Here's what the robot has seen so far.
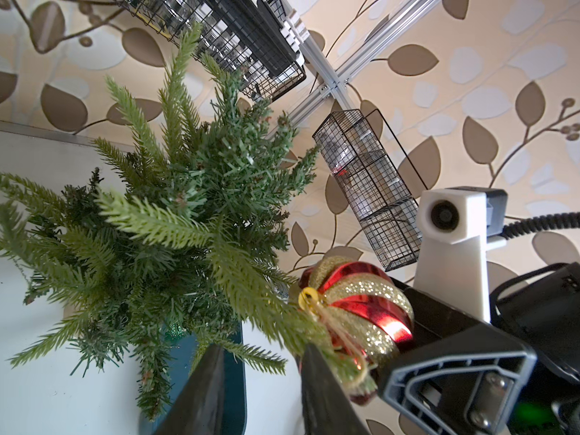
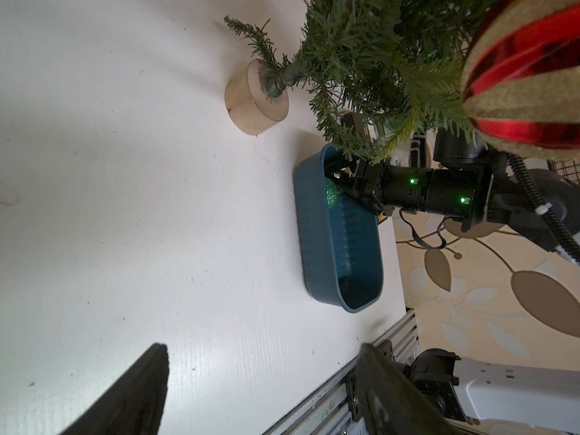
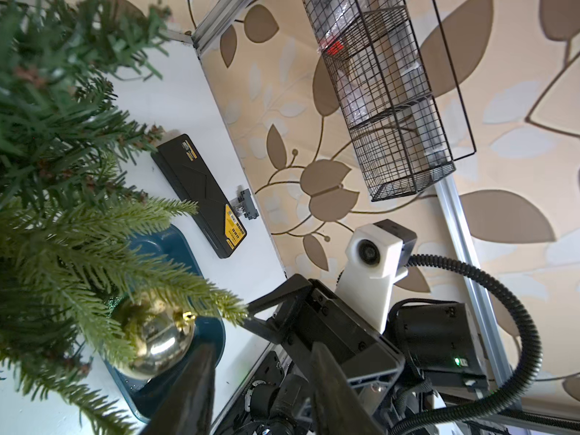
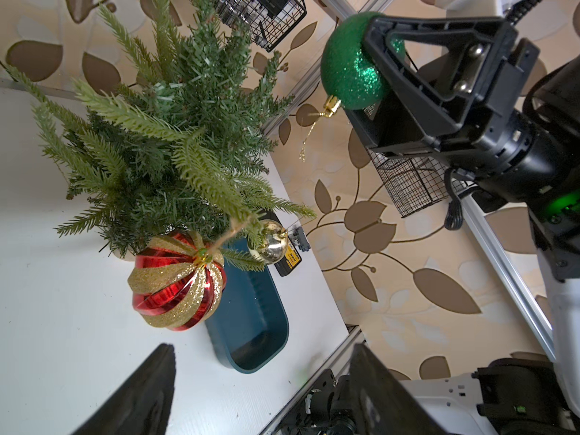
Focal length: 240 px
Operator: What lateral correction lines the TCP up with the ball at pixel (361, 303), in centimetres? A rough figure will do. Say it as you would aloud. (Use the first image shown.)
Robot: right five centimetres
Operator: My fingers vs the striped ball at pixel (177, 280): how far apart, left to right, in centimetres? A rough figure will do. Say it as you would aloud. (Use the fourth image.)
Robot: left six centimetres
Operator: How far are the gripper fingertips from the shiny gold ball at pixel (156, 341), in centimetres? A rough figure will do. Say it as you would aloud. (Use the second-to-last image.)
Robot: nine centimetres
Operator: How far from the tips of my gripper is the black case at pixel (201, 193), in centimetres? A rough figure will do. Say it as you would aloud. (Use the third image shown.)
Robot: forty-four centimetres
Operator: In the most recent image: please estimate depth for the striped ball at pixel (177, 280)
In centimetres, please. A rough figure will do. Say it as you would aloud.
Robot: seventeen centimetres
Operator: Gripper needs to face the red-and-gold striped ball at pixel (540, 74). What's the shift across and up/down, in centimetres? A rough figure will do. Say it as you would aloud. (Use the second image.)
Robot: right ten centimetres, then up nine centimetres
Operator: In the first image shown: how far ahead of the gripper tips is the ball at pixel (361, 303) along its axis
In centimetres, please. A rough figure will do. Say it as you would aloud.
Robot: four centimetres
